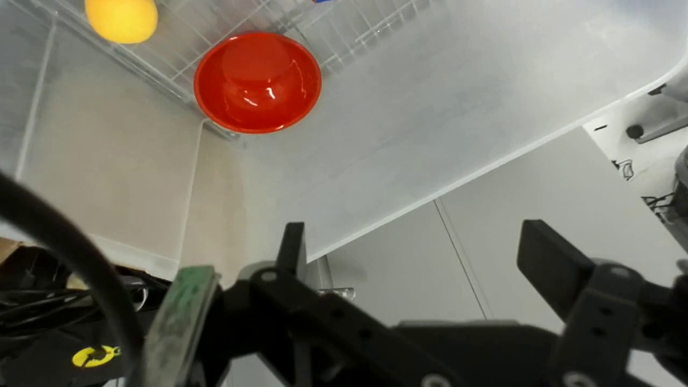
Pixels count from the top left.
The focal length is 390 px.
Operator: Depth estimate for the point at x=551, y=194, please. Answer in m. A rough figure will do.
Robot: 0.73 m, roughly.
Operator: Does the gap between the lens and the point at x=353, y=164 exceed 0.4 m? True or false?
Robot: true
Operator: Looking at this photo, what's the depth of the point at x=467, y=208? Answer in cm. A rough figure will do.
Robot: Close to 79 cm.
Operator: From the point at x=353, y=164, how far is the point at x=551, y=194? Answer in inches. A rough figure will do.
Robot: It comes to 17 in.
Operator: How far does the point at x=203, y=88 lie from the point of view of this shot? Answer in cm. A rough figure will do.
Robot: It's about 49 cm away.
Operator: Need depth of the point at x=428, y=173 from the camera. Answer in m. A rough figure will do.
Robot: I'd estimate 0.44 m.
